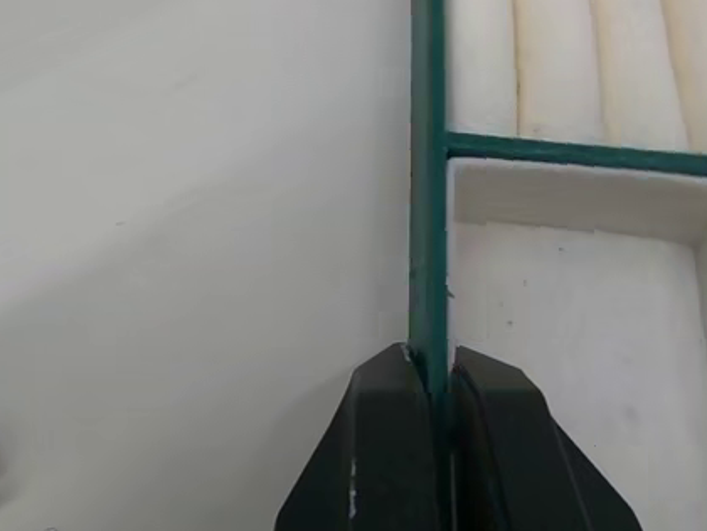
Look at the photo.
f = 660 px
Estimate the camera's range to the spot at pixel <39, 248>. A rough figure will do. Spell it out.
One hundred ten millimetres.
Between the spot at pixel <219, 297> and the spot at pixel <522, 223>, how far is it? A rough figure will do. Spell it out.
Fifty-three millimetres.
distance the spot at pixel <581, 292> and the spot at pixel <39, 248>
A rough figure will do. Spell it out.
Ninety-one millimetres.
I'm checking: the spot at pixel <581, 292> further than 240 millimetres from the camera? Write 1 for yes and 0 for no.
0
